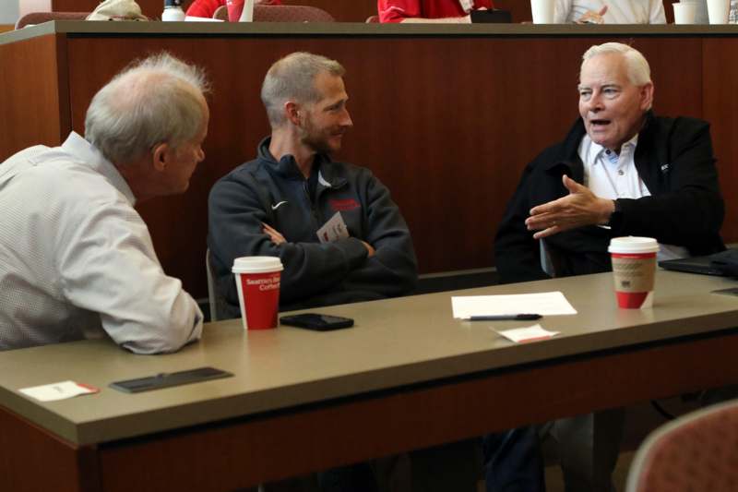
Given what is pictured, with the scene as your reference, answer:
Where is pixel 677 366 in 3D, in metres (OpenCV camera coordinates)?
(0.58, 0.23, 3.71)

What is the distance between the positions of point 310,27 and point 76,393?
10.5ft

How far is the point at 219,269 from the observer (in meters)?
5.24

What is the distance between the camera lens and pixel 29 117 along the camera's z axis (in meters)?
5.46

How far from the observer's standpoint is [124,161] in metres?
3.89

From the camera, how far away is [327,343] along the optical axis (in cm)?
345

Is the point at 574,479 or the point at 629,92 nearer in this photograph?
the point at 574,479

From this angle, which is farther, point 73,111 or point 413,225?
point 413,225

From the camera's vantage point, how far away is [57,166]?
3.68 metres

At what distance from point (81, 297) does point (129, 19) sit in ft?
7.65

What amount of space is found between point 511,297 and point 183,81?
0.83m

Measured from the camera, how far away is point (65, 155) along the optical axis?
12.6ft

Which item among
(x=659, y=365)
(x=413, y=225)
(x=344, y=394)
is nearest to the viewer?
(x=344, y=394)

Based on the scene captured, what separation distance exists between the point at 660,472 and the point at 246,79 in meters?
4.30

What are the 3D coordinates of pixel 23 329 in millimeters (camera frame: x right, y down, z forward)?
(-640, 154, 3658)

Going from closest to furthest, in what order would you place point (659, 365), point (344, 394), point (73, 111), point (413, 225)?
1. point (344, 394)
2. point (659, 365)
3. point (73, 111)
4. point (413, 225)

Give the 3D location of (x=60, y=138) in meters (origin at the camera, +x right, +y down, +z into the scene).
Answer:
(-0.81, -0.28, 5.18)

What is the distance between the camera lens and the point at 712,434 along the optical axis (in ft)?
5.38

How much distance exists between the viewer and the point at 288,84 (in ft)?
18.5

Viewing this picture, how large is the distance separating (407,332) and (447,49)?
2.87 meters

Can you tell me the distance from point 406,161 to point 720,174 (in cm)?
141

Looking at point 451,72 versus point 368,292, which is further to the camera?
point 451,72

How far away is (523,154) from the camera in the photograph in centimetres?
660
